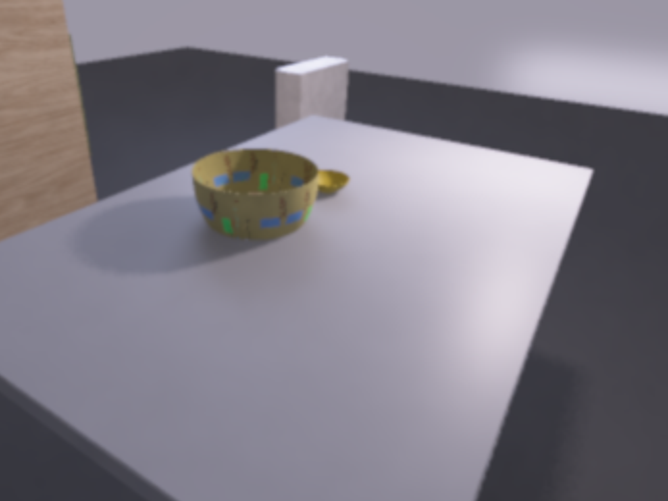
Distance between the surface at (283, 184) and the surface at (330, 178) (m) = 0.114
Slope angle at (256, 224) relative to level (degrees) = 75
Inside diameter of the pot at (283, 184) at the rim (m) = 0.206
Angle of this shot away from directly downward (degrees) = 60
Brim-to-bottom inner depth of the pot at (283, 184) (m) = 0.084
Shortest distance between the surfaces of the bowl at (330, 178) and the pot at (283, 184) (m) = 0.038
